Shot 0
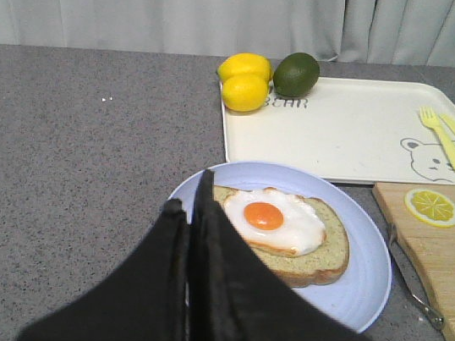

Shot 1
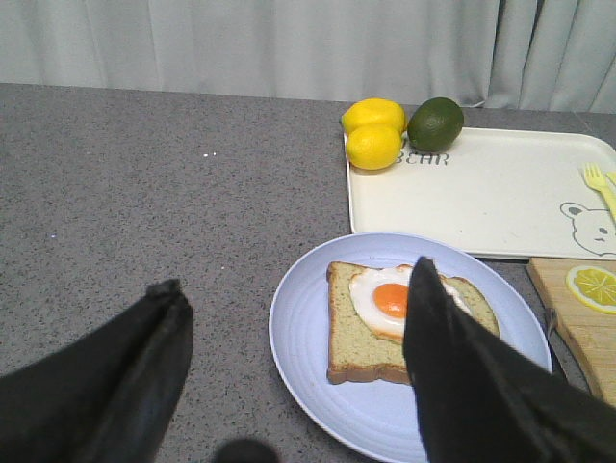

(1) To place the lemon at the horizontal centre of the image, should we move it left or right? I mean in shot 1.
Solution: Left.
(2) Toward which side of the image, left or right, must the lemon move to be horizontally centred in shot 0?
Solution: Left.
